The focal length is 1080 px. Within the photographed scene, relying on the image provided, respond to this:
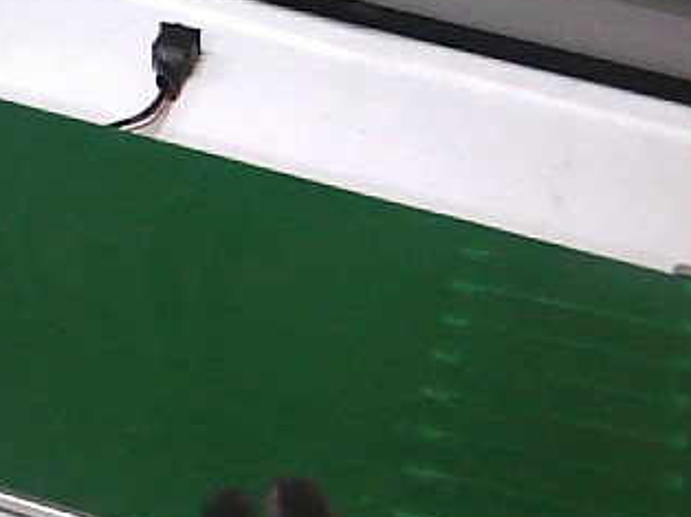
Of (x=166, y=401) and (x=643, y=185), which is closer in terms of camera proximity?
(x=166, y=401)

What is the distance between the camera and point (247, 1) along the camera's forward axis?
56.2 cm

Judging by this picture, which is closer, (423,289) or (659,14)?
(423,289)

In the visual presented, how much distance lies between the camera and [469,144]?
51.2cm

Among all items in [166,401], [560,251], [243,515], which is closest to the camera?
[243,515]

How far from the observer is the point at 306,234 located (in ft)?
1.23

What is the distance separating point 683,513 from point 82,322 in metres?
0.19

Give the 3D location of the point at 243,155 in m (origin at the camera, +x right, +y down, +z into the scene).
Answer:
(-0.047, -0.047, 0.492)

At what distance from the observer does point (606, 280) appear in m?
0.38

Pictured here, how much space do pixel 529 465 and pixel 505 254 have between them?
0.08 metres

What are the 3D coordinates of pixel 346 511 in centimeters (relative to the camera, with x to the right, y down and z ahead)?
(0.0, 7.3, 31.3)

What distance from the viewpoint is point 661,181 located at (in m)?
0.51

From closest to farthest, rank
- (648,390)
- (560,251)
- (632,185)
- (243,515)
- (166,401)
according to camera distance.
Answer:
(243,515)
(166,401)
(648,390)
(560,251)
(632,185)

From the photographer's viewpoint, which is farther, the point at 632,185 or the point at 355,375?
the point at 632,185

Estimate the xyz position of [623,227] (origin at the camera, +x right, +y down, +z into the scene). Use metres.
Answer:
(0.121, -0.013, 0.489)

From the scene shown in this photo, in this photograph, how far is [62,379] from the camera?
329mm

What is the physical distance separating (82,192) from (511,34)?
0.26 meters

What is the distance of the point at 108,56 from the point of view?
525 millimetres

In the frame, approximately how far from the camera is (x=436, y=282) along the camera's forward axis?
1.212 ft

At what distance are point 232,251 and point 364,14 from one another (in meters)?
0.23

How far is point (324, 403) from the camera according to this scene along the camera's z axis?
13.20 inches

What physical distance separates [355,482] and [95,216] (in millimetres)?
131

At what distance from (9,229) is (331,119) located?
19.3cm
